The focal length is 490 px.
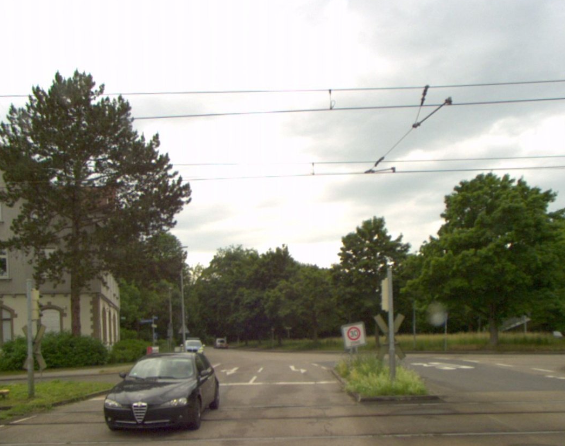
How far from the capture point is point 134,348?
32676 millimetres

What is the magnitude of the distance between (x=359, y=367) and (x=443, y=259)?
24577 millimetres

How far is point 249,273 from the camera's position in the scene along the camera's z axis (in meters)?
66.2

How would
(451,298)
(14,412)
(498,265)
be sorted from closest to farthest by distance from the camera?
(14,412)
(498,265)
(451,298)

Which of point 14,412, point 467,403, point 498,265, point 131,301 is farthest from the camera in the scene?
point 131,301

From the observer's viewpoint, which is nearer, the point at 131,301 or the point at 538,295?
the point at 538,295

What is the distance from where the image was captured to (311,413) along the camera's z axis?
8683mm

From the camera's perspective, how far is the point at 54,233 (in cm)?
2838

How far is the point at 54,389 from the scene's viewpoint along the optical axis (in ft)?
49.4

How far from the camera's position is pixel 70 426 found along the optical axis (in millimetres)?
9479

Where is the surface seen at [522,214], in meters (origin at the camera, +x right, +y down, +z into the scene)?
(15.80, -0.25, 34.74)

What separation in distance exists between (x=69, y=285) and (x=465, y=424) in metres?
28.6

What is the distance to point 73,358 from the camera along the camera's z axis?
26084 millimetres

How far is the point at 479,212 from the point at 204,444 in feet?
108

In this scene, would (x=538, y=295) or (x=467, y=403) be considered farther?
(x=538, y=295)

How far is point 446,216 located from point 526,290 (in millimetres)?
8033

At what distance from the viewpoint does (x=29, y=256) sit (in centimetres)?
3057

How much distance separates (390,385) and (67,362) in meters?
20.6

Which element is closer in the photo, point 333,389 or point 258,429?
point 258,429

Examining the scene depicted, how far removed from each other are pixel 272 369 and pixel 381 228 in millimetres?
28107

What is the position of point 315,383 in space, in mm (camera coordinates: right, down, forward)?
(931, 4494, 13292)

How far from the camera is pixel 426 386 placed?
11.8m

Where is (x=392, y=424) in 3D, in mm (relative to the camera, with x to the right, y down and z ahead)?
(1810, 3251, 7607)
